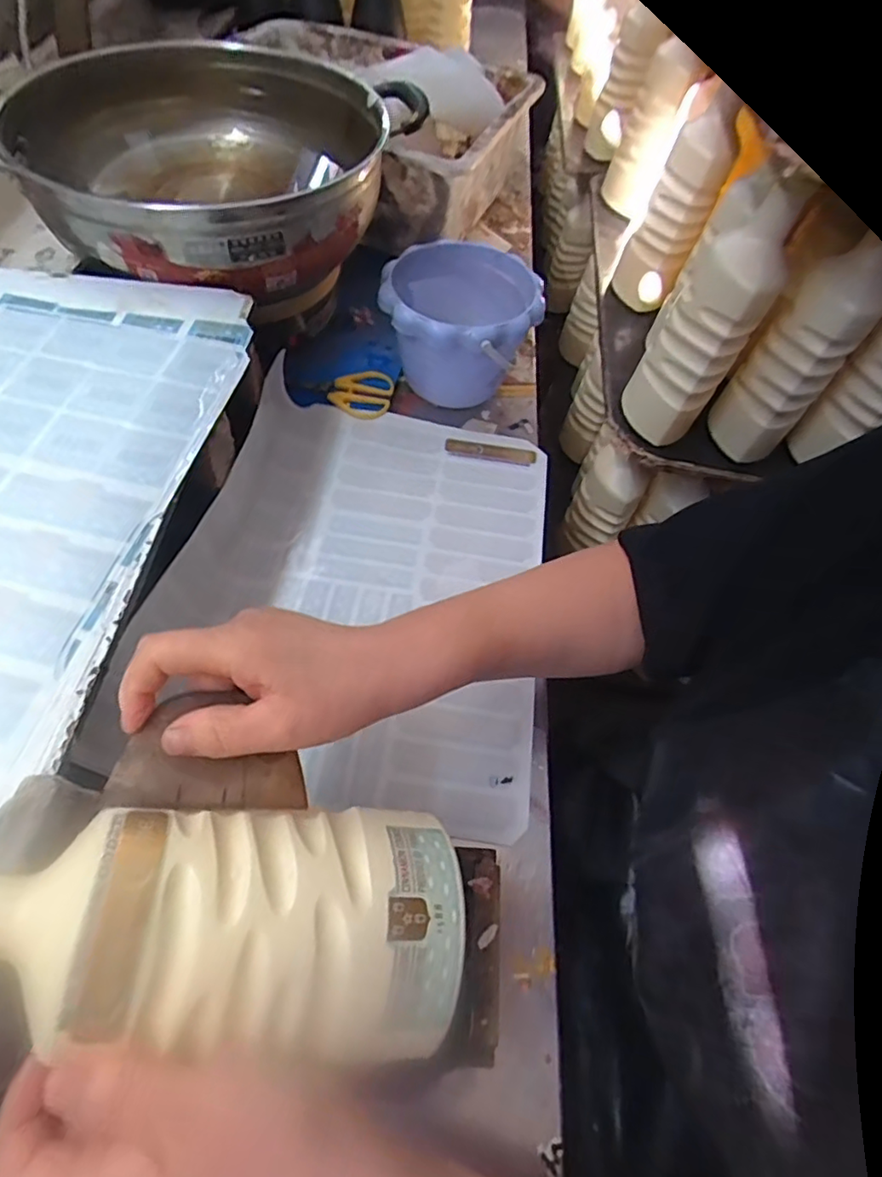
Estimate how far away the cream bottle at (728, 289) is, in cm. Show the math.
Endpoints: (793, 175), (646, 443)
True size ~ 27.3 cm
Size in pixels = sqrt((793 - 646)**2 + (443 - 175)**2) = 306 px
Focal length ~ 590 px
Distance from the camera = focal length * true size / size in pixels = 590 * 27.3 / 306 = 52.6 cm
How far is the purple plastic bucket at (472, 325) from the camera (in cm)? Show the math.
Endpoints: (461, 241), (461, 410)
True size ~ 17.5 cm
Size in pixels = 410 - 241 = 169 px
Distance from the camera = focal length * true size / size in pixels = 590 * 17.5 / 169 = 61.1 cm
